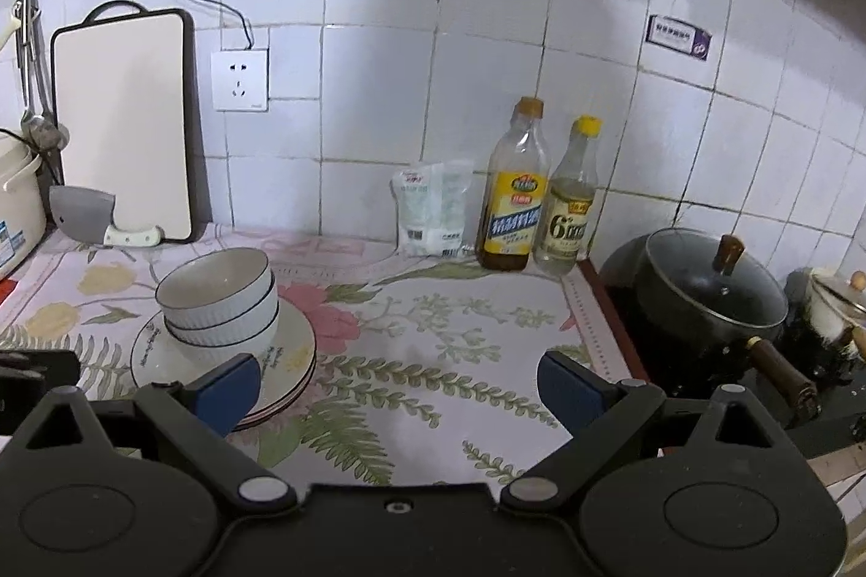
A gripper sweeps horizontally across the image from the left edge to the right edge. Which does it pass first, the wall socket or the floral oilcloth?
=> the wall socket
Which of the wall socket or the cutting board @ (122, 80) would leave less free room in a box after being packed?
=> the cutting board
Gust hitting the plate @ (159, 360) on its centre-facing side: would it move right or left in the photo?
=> left
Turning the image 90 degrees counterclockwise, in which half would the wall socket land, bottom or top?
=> bottom
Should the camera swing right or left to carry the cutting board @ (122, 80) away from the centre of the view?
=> right
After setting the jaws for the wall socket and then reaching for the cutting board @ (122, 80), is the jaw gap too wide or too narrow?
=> too narrow
